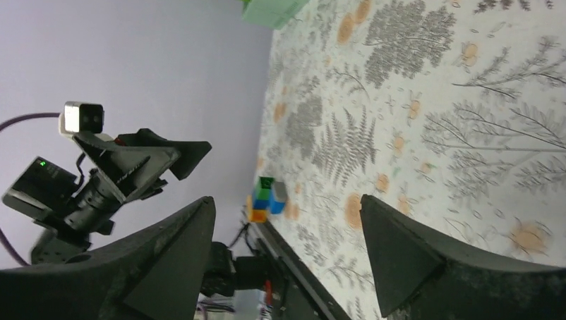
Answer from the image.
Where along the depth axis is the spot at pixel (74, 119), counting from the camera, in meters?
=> 0.39
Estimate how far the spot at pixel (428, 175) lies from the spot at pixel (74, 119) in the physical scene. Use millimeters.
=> 419
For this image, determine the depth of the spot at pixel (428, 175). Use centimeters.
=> 25
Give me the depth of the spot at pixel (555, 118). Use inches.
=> 6
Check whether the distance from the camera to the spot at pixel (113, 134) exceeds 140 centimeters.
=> No.
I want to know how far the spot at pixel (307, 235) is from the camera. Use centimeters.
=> 45
